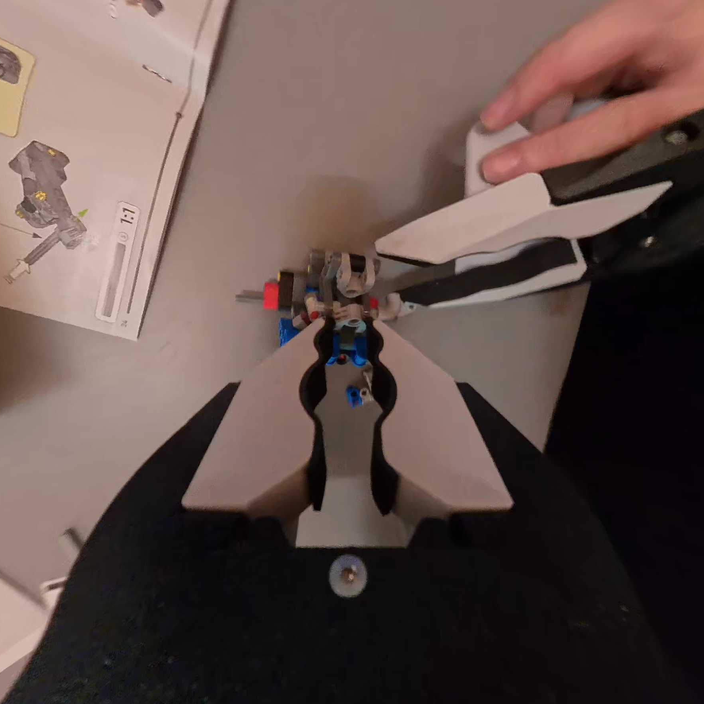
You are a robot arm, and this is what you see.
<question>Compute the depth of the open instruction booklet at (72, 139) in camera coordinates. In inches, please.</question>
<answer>Approx. 5.9 inches.</answer>
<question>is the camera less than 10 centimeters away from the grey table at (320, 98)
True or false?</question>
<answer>False.</answer>
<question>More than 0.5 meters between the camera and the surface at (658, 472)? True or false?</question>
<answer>False.</answer>
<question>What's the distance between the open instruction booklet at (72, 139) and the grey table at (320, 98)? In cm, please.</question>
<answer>Approx. 12.9 centimeters.</answer>
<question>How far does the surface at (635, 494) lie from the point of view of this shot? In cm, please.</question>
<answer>Approx. 25.4 centimeters.</answer>
